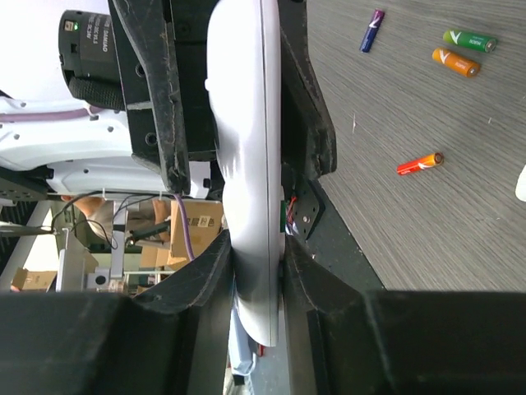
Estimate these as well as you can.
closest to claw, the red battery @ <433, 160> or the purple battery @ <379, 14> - the red battery
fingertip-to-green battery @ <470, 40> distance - 217mm
